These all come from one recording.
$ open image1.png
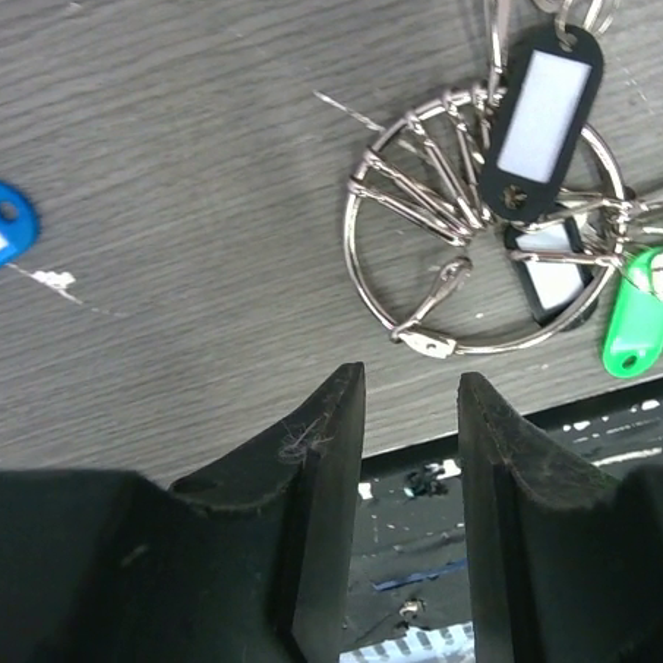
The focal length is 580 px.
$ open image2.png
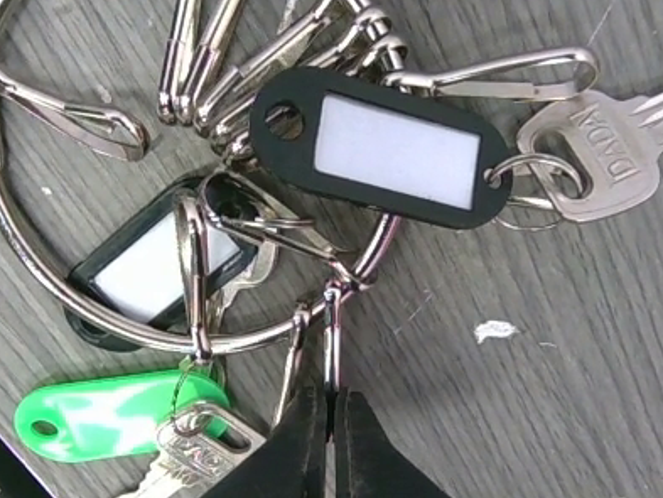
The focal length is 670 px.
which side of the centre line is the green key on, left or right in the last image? left
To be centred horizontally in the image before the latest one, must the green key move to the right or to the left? left
